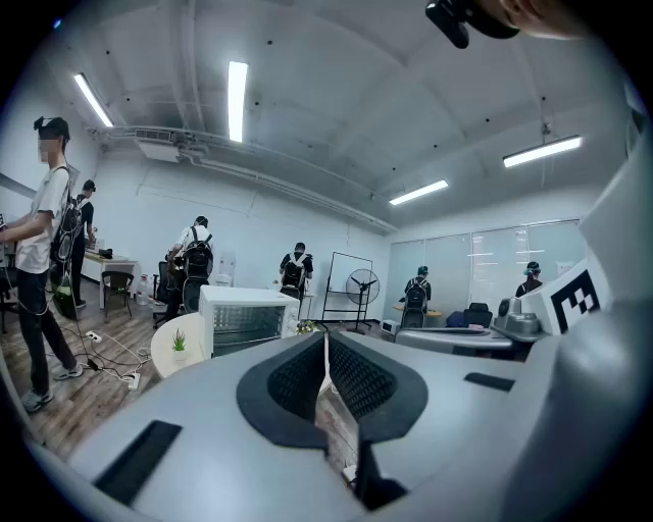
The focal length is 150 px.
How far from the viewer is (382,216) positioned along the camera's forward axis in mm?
4264

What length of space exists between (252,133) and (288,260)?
2.68m

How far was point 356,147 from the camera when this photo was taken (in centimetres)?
266.0

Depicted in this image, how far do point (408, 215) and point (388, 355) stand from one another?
187.97 inches

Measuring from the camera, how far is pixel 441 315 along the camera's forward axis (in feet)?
8.73

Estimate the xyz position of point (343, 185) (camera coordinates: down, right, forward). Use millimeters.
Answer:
(-1816, 460, 3610)

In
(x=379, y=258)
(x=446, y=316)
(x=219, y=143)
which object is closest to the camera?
(x=219, y=143)

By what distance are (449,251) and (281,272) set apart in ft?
11.30

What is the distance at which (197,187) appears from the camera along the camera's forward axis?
7.957ft

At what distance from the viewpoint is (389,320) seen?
11.564ft

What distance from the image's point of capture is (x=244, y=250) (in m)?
2.86

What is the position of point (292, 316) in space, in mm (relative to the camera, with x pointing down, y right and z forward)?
(285, -157, 705)

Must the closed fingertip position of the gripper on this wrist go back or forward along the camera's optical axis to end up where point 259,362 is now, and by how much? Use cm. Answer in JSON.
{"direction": "back", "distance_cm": 4.5}

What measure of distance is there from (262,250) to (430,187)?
3.31 meters

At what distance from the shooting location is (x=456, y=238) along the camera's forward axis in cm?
270.6

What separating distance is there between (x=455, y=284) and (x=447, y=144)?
2702 millimetres

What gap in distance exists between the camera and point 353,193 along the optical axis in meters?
3.82

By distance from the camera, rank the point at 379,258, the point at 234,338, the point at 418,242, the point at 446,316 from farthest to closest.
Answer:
the point at 379,258 > the point at 418,242 > the point at 446,316 > the point at 234,338

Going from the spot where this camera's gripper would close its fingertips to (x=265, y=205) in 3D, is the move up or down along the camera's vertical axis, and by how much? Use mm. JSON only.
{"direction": "up", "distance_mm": 1188}

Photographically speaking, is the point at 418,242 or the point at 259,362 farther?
the point at 418,242

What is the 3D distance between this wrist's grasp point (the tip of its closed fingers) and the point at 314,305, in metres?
3.47

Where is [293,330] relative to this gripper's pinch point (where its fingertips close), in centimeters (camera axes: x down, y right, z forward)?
(30.9, -16.3, 59.8)

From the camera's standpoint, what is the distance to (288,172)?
10.113 feet

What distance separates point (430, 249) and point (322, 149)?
332.6 cm

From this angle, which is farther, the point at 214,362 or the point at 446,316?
the point at 446,316

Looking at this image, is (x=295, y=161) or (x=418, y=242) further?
(x=418, y=242)

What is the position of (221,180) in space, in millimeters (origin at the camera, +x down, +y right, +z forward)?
(-1609, -2152, 2671)
